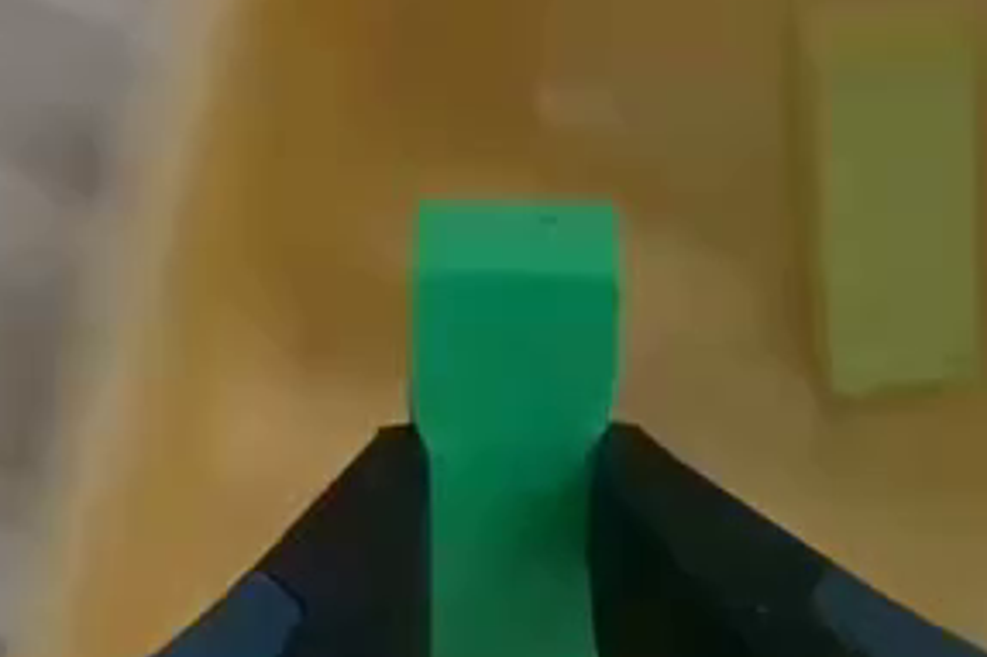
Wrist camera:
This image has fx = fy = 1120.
* **the green crayon at (514,428)-the yellow crayon at (892,208) closer to camera:** The green crayon
* **the yellow crayon at (892,208) real-world length:** 51 millimetres
* **the yellow crayon at (892,208) width estimate:** 22 millimetres
